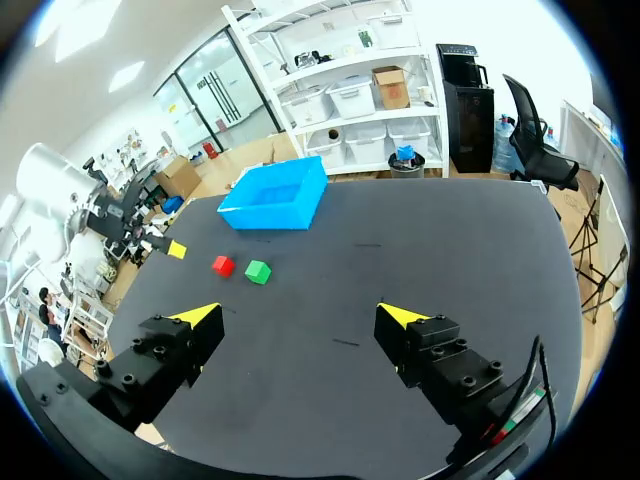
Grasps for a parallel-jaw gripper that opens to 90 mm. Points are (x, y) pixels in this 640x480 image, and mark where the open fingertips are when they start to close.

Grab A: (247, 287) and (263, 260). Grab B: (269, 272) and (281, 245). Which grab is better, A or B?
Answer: A

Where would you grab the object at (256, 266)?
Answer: [[252, 289], [266, 261]]

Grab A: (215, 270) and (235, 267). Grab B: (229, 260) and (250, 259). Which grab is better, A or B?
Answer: A

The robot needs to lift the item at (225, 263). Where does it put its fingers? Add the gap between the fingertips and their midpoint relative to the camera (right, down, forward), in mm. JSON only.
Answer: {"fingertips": [[215, 283], [233, 253]], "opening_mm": 78, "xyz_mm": [-179, 74, 423]}

